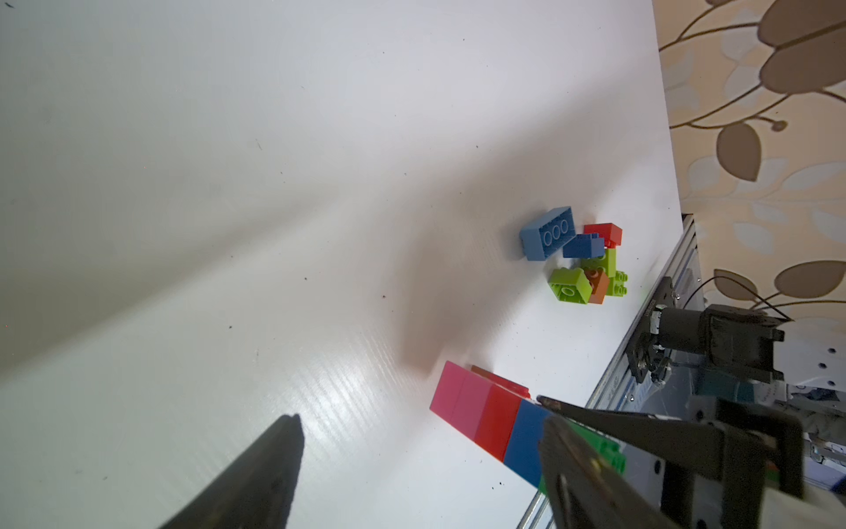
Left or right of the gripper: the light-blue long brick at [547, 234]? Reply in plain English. The lateral correction needed for the light-blue long brick at [547, 234] is to the right.
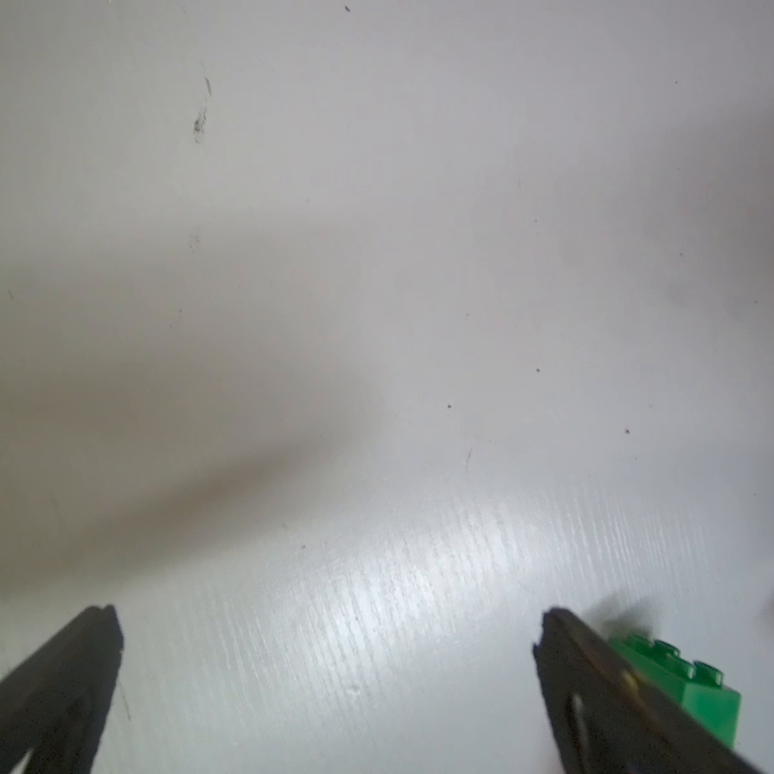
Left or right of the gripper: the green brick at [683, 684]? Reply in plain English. The lateral correction needed for the green brick at [683, 684] is to the right.
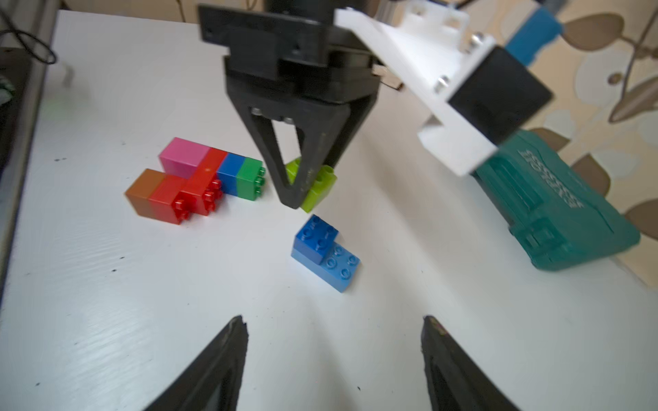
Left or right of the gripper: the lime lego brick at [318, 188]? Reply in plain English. The lateral correction needed for the lime lego brick at [318, 188] is to the left.
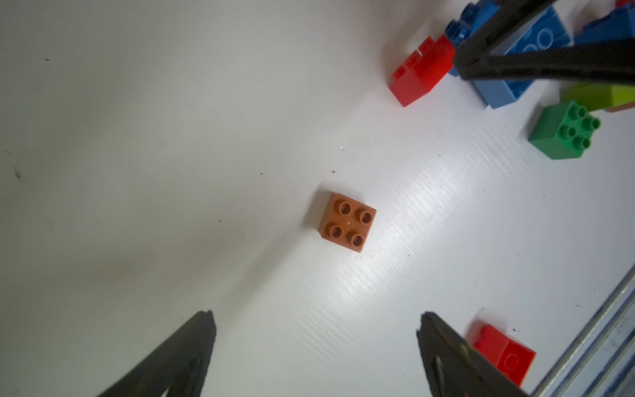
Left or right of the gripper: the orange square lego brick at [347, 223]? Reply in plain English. The lateral correction needed for the orange square lego brick at [347, 223] is to the right.
